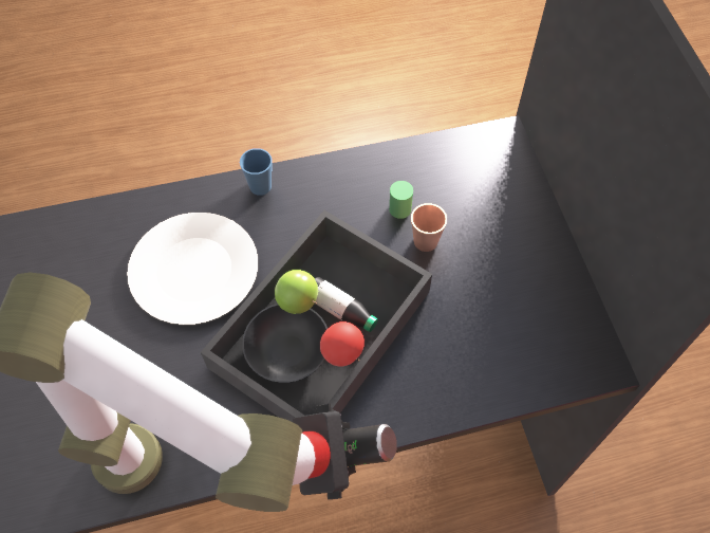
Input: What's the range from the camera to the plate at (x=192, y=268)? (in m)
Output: 1.60 meters
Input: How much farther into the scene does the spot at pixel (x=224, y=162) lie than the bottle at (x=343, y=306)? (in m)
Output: 1.30 meters
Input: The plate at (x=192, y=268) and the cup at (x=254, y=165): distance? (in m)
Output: 0.26 meters
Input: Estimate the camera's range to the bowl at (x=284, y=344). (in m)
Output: 1.51 meters
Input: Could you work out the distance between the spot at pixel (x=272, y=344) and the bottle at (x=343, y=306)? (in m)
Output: 0.16 meters
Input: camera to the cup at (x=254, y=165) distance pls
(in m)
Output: 1.68 meters
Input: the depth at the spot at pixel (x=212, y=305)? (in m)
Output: 1.55 meters
